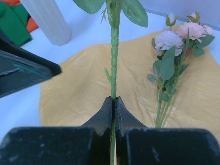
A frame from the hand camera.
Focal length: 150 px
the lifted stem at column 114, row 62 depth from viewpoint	5.4 in
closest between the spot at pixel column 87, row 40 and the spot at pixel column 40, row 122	the spot at pixel column 40, row 122
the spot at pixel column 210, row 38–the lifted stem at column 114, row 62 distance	14.5 in
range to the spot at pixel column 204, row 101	14.2 in
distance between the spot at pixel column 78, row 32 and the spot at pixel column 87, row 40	2.2 in
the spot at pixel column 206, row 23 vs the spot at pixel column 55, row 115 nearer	the spot at pixel column 55, row 115
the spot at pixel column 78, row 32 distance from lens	21.2 in
